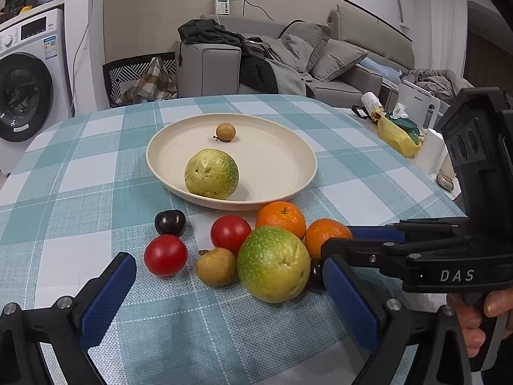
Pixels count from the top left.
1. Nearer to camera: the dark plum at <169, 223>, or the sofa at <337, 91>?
dark plum
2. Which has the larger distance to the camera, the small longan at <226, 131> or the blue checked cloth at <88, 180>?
small longan
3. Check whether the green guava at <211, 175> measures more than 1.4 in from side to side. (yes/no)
Yes.
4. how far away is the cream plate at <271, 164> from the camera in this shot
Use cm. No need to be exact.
27
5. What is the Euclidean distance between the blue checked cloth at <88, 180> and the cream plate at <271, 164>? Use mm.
226
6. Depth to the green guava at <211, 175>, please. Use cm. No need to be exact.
18
